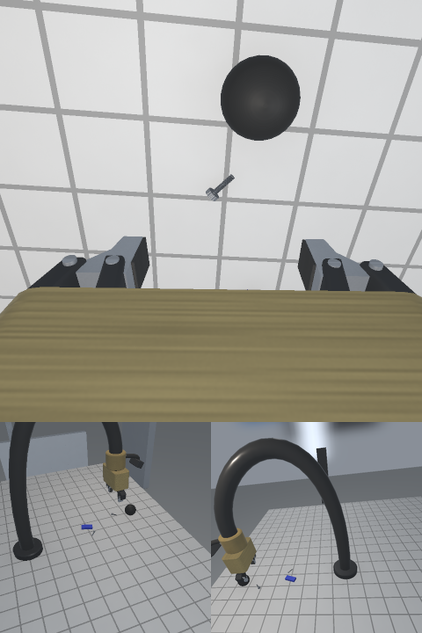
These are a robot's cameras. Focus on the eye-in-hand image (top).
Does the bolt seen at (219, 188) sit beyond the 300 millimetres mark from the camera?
No

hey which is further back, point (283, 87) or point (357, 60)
Point (357, 60)

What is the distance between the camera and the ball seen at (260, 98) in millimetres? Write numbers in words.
One hundred thirty millimetres

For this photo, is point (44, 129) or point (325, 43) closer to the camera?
Point (325, 43)

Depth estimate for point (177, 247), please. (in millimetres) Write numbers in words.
Two hundred twenty-four millimetres

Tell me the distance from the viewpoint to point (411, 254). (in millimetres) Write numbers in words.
Two hundred twenty-two millimetres

